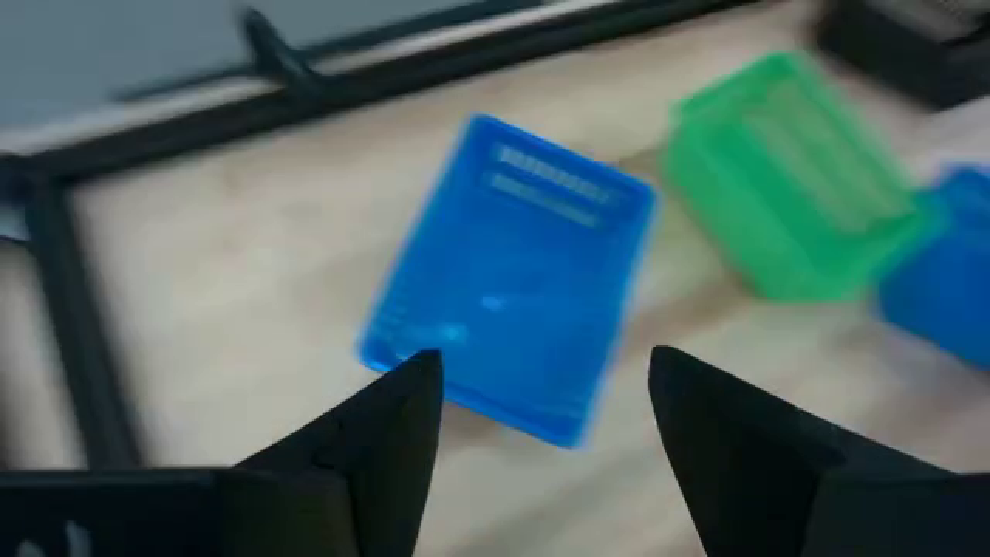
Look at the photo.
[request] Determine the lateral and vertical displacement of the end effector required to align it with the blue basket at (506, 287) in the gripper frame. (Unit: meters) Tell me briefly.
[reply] It's 0.007 metres left and 0.052 metres down.
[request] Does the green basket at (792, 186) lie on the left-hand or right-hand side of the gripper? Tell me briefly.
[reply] Right, judging by the image.
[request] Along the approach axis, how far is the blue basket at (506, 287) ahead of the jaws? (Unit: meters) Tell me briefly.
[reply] The blue basket at (506, 287) is 0.194 metres ahead.
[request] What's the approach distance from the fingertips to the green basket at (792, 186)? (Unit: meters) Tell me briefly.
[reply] It's 0.274 metres.
